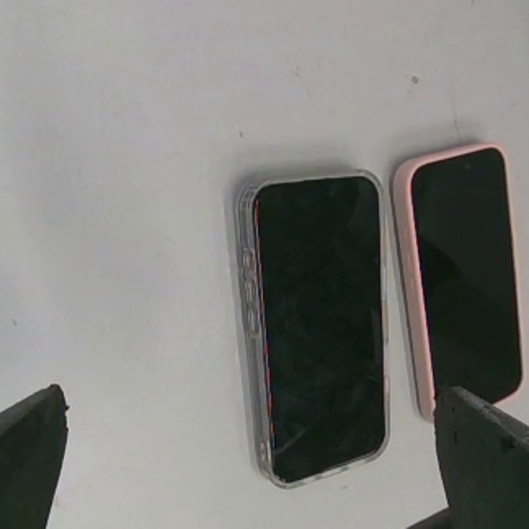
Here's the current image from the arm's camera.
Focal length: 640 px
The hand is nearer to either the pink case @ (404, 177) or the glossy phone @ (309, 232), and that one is the glossy phone.
